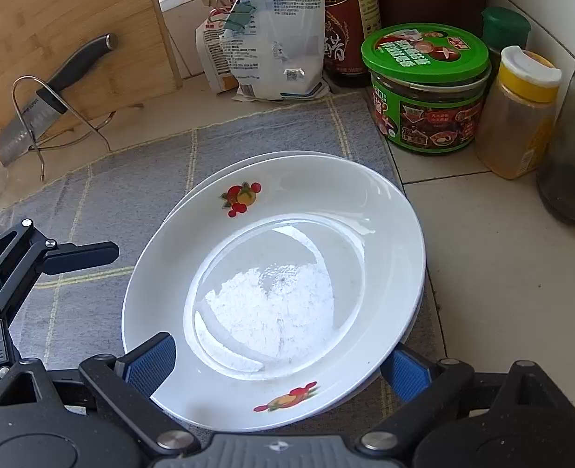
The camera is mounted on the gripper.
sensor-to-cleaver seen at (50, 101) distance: 31.3 centimeters
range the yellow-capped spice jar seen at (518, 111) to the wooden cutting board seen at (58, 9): 44.2 centimeters
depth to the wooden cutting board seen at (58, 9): 25.4 centimeters
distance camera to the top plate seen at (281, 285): 17.8 centimeters
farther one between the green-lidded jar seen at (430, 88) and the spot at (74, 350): the spot at (74, 350)
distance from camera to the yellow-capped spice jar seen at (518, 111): 19.3 centimeters
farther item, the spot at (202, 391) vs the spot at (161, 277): the spot at (161, 277)
